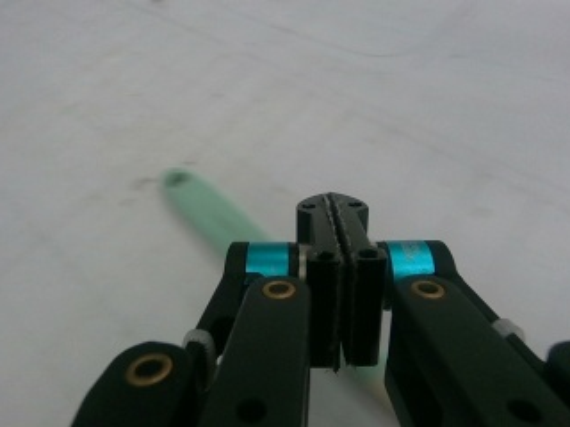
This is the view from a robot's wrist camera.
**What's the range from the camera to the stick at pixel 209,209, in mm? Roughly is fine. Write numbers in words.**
one hundred forty-six millimetres

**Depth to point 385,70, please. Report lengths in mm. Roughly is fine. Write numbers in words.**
one hundred seventy-seven millimetres

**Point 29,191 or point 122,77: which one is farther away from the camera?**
point 122,77

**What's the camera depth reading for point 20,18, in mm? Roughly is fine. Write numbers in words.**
two hundred forty-eight millimetres

